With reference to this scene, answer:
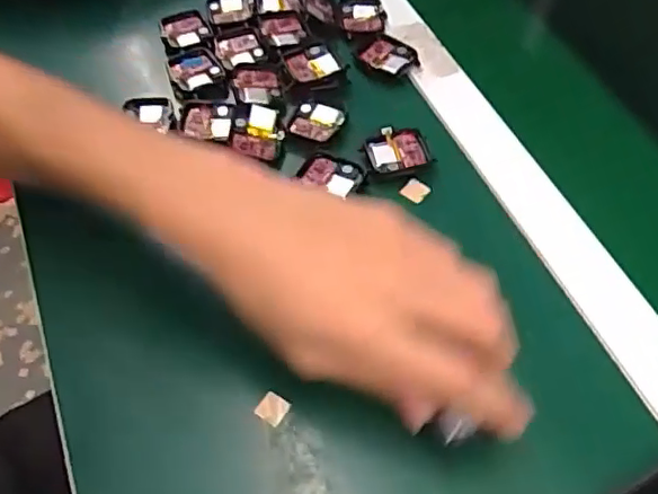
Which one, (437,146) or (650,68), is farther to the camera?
(650,68)

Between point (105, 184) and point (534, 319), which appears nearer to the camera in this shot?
point (105, 184)

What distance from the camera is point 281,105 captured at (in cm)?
48.5

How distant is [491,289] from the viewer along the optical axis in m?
0.309

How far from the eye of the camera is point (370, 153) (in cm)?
46.0

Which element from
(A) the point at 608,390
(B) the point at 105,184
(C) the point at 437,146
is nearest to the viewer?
(B) the point at 105,184

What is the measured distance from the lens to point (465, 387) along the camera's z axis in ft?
0.991

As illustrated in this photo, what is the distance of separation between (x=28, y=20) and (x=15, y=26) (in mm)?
20

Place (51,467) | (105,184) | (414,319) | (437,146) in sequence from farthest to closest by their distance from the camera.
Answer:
(51,467) > (437,146) > (105,184) > (414,319)

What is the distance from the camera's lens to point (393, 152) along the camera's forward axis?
1.505ft

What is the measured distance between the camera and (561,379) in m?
0.397

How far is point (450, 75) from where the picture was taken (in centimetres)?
51.1

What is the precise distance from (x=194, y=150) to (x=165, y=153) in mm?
15

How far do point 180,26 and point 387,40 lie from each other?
0.555 ft

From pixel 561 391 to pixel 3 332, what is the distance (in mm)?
1127

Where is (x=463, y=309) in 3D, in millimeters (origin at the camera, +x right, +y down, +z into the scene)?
(61, 28, 301)

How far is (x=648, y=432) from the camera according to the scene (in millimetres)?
368

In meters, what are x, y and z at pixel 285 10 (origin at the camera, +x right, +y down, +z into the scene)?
(-0.035, -0.191, 0.537)

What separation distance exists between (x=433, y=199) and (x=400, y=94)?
0.317ft

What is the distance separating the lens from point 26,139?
1.164 ft

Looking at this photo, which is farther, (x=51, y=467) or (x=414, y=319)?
(x=51, y=467)

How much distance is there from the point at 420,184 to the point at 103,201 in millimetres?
206

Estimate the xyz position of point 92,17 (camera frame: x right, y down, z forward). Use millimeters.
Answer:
(-217, -210, 608)
